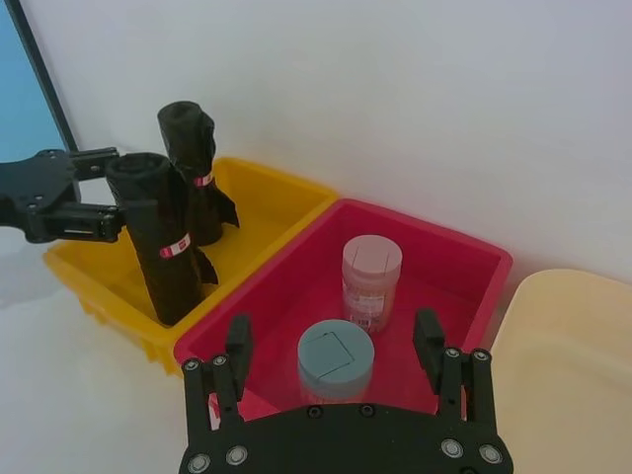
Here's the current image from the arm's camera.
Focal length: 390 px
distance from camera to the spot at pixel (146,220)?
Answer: Depth: 28.4 centimetres.
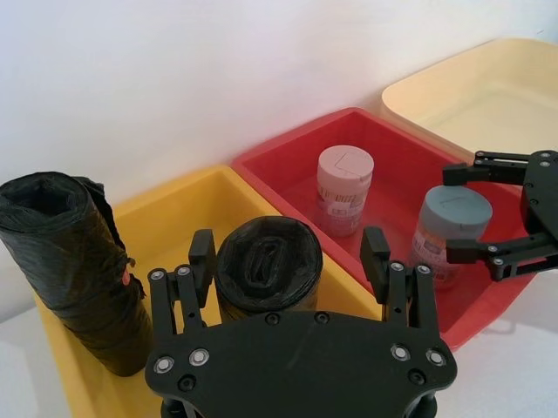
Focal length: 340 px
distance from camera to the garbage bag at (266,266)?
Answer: Depth: 13.4 centimetres.
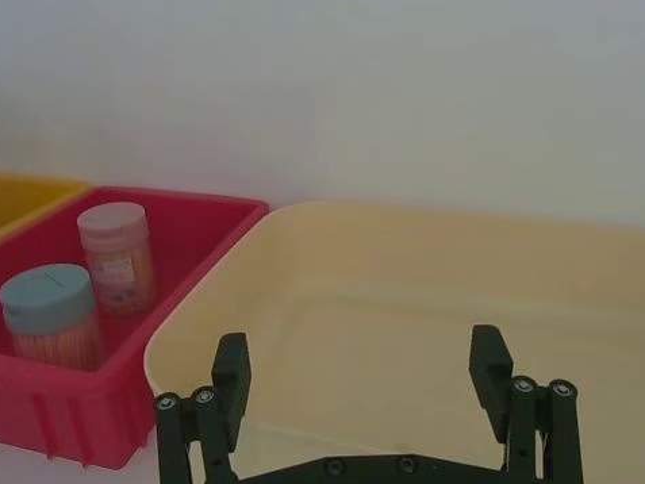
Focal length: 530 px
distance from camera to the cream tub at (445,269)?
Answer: Depth: 43.0 centimetres.
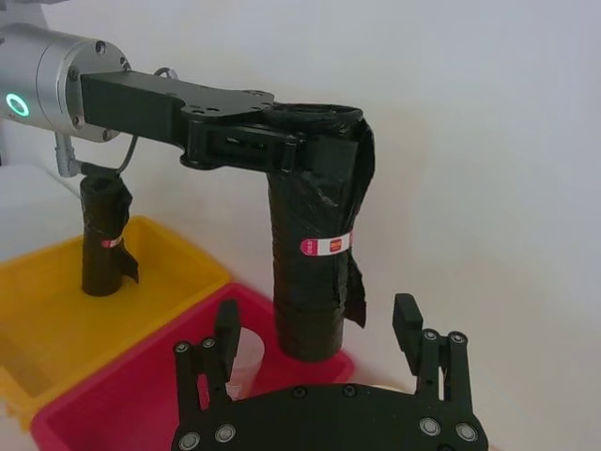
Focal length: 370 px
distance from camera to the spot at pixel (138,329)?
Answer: Depth: 44.5 centimetres.
